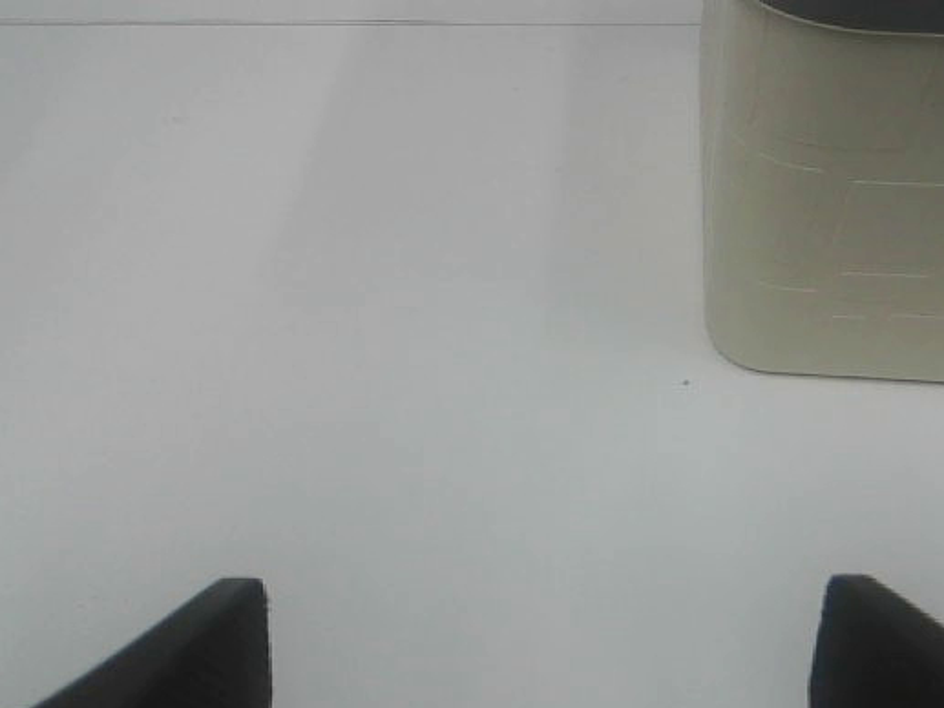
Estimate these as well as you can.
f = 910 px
Q: how far forward must the claw go to be level with the beige bin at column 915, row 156
No need to be exact.
A: 25 cm
Q: What is the lateral distance, with direction, from the gripper tips to the beige bin? No need to be exact.
A: 14 cm right
Q: Please report the up or down distance, in the wrist camera image, between the gripper's pointing line and the beige bin. No need to be exact.
A: 4 cm up
